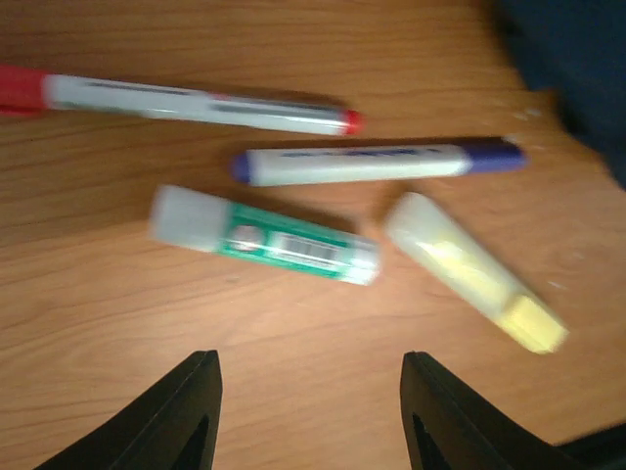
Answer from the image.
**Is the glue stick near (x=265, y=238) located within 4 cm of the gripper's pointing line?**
Yes.

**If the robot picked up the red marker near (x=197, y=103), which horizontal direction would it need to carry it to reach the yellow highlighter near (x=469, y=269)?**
Right.

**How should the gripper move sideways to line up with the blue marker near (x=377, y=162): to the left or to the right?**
Right.

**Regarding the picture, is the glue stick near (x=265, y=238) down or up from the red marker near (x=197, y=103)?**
Down.

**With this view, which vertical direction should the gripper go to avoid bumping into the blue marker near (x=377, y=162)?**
Down.

